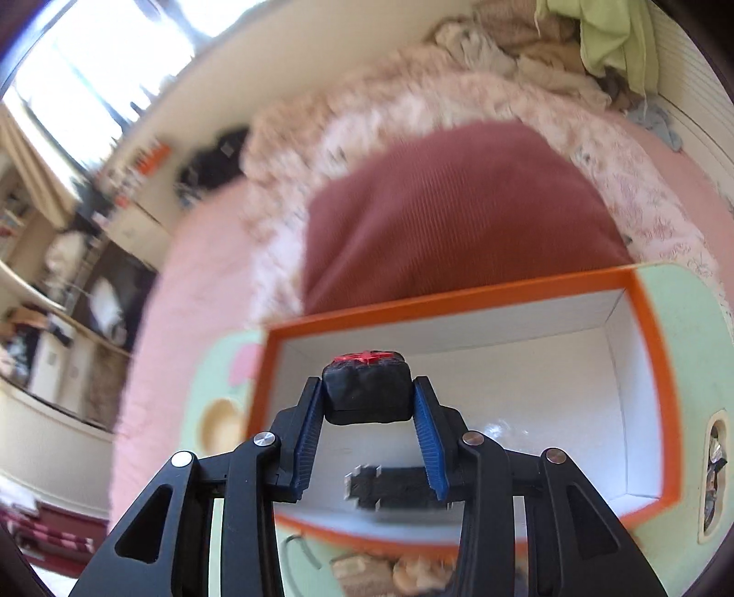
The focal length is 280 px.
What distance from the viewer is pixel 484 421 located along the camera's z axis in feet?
0.576

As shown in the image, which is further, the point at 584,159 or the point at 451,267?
the point at 584,159

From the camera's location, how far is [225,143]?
0.948 m

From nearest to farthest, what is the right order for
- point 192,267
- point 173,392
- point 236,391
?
point 236,391
point 173,392
point 192,267

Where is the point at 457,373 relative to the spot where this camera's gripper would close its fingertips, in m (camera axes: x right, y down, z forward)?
(0.067, 0.008, 0.072)

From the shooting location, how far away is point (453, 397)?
0.636ft

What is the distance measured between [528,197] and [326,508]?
1.080 feet

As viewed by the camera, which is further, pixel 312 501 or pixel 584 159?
pixel 584 159

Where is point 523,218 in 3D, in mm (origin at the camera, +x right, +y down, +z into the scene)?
(142, -86, 219)

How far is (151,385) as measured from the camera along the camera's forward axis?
0.647 metres

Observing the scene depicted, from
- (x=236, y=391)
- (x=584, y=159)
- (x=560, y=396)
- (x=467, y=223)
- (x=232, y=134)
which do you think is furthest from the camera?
(x=232, y=134)

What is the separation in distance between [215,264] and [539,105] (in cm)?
98.6

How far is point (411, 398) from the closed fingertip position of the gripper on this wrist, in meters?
0.028

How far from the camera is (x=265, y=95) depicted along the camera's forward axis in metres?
0.862

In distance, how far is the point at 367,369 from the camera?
10.7 centimetres

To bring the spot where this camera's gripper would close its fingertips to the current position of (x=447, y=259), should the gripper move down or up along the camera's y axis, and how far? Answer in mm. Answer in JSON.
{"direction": "up", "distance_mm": 84}

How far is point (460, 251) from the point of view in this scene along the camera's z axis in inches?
9.31

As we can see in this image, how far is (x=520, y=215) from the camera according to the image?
0.220 m

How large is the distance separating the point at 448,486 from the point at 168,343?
88.6 cm

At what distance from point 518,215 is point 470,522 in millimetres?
248

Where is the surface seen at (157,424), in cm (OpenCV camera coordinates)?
(-55.8, 29.5, 56.0)

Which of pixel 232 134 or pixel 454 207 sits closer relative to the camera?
pixel 454 207

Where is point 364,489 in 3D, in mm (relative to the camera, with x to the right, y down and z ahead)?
(-1, 131, 182)

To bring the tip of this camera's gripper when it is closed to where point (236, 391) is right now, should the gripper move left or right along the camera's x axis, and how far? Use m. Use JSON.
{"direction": "left", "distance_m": 0.144}

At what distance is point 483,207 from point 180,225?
1.338m

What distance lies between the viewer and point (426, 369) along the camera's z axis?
0.698 feet
